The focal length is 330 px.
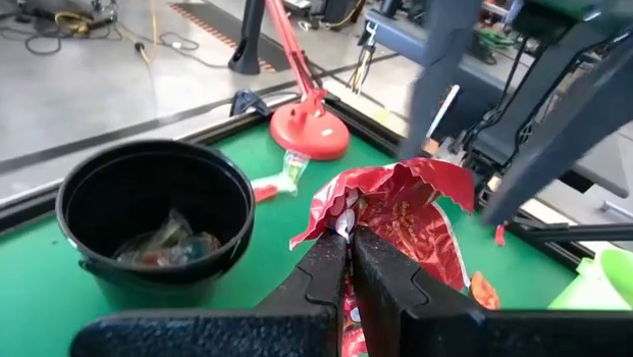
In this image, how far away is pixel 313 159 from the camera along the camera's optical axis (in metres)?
0.57

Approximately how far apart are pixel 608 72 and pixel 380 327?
9.9 centimetres

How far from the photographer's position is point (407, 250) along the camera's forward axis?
0.399ft

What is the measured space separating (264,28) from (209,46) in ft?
2.85

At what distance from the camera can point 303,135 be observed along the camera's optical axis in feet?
1.86

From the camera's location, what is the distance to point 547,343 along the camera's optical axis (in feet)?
0.12

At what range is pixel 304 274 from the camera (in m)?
0.07

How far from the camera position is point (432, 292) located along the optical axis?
0.209 ft

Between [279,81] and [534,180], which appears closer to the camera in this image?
[534,180]

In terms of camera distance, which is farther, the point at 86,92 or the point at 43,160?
the point at 86,92

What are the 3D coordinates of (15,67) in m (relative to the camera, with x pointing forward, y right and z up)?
(1.835, -1.669, 0.614)

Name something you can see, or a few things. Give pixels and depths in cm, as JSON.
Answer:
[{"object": "black bowl", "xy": [153, 215], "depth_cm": 35.9}]

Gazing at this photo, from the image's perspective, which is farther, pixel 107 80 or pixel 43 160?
pixel 107 80

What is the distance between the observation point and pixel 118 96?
1920mm

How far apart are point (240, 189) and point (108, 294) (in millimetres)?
139

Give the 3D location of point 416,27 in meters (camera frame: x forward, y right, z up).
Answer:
(0.956, 0.290, 0.440)

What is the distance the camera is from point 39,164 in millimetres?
1402

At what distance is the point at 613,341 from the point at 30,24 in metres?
3.07
